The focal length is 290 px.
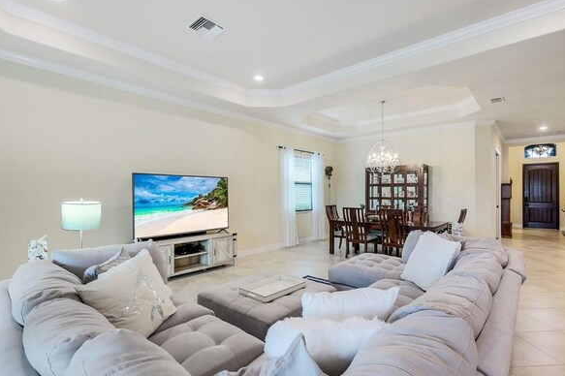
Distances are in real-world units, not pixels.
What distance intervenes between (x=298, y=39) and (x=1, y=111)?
3258 mm

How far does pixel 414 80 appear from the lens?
370 cm

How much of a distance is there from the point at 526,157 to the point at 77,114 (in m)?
12.7

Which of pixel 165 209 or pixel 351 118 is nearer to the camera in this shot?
pixel 165 209

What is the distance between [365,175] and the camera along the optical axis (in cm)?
735

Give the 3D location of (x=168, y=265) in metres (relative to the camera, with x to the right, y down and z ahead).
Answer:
(-1.54, 1.05, 3.97)

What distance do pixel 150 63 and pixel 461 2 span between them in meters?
3.50

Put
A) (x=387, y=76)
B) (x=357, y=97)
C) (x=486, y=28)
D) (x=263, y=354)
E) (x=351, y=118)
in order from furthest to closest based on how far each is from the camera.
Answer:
(x=351, y=118)
(x=357, y=97)
(x=387, y=76)
(x=486, y=28)
(x=263, y=354)

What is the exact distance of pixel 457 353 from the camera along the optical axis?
2.57 ft

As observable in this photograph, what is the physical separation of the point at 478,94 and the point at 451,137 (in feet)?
6.77

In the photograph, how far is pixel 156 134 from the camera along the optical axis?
14.5 feet

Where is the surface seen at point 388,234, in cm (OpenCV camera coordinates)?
(181, 79, 489)

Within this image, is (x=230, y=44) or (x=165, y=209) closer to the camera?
(x=230, y=44)

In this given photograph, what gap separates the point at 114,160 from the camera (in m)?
3.97

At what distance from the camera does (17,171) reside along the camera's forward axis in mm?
3266

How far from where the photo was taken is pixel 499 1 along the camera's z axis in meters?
2.62

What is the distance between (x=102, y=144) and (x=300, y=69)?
2816 millimetres

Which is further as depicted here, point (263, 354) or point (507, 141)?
point (507, 141)

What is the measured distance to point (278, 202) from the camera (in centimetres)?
634

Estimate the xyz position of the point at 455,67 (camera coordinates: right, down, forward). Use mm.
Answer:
(1990, -1386, 3323)

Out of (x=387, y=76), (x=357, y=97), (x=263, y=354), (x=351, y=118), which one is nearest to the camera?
(x=263, y=354)

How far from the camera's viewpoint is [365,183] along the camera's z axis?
7298 millimetres

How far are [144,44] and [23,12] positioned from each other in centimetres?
105
